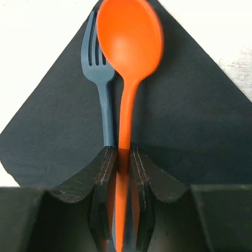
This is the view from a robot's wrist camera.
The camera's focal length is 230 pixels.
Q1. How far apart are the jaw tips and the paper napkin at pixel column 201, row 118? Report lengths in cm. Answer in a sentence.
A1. I estimate 5.6 cm.

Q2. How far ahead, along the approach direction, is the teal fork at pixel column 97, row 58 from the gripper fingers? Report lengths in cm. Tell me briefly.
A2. 3.8 cm more.

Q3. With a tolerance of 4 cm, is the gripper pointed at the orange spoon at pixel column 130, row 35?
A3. no

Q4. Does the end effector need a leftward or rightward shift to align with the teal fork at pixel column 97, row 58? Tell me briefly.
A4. Confirmed: left.

